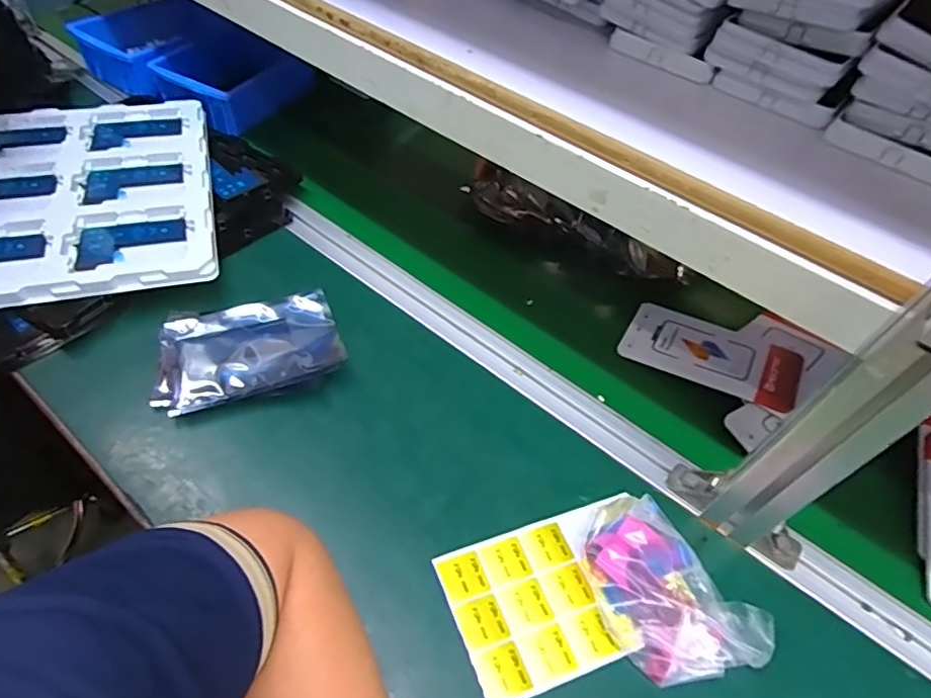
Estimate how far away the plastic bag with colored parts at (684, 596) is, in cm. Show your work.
Endpoints: (601, 508), (762, 668)
Actual size: about 16.3 cm
Size in pixels = sqrt((762 - 601)^2 + (668 - 508)^2) = 227 px
Focal length: about 570 px
Distance from the camera = focal length * actual size / size in pixels = 570 * 16.3 / 227 = 40.9 cm
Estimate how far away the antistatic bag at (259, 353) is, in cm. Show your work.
Endpoints: (150, 396), (344, 344)
Actual size: about 17.9 cm
Size in pixels = sqrt((344 - 150)^2 + (396 - 344)^2) = 201 px
Distance from the camera = focal length * actual size / size in pixels = 570 * 17.9 / 201 = 50.8 cm
